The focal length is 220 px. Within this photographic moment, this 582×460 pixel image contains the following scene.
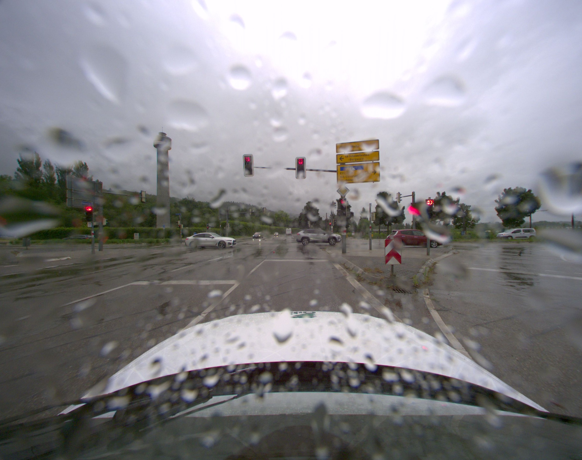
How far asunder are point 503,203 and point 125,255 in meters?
57.0

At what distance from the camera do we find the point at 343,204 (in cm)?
5084

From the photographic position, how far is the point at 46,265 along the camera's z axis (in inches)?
440

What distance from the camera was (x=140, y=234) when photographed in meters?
48.2

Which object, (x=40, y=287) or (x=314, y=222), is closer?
(x=40, y=287)

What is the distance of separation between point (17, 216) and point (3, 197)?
6565mm

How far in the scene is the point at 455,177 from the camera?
11963mm

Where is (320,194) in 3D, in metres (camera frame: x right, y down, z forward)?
(1.63, -2.20, 14.25)

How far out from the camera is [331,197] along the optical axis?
1407 cm

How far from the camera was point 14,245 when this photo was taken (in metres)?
33.7

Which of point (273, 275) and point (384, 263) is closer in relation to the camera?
point (384, 263)

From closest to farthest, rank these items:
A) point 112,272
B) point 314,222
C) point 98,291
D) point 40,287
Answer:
point 98,291
point 40,287
point 112,272
point 314,222

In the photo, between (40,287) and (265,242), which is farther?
(265,242)

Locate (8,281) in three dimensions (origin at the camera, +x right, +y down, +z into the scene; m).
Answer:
(-9.90, 1.80, 7.53)

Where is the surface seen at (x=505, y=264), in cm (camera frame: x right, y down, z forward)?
(942, 157, 974)

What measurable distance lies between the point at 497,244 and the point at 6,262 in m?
35.3

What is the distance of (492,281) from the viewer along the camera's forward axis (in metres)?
6.56

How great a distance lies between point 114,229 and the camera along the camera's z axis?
152 feet

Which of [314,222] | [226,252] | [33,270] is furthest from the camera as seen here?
[314,222]

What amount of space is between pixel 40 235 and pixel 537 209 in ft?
311

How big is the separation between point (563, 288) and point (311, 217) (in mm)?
53336

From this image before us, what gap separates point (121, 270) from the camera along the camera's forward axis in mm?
9176

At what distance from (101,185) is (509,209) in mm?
59238
